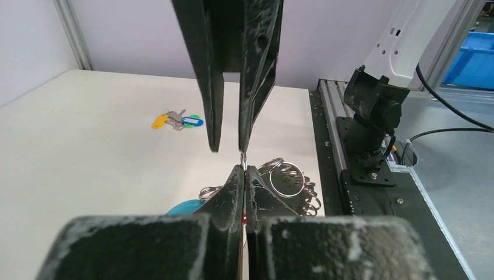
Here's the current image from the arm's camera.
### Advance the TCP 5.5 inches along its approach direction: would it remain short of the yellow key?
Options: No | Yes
Yes

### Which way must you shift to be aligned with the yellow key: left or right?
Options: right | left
left

